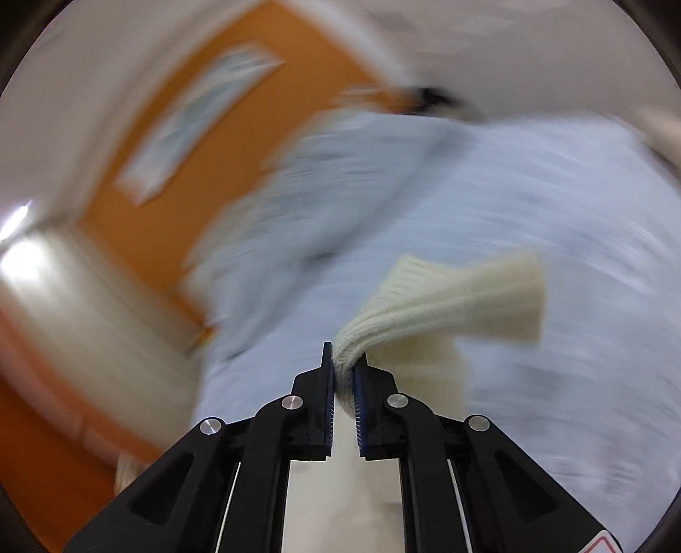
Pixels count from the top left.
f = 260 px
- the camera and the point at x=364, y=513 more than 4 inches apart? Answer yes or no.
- Yes
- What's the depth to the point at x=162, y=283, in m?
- 1.946 metres
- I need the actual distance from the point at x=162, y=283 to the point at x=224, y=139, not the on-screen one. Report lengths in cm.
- 132.6 centimetres
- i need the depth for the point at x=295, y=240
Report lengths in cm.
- 94.2 centimetres
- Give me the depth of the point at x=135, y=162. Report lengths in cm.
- 145.7 centimetres
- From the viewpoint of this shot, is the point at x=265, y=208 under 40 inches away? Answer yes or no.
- No
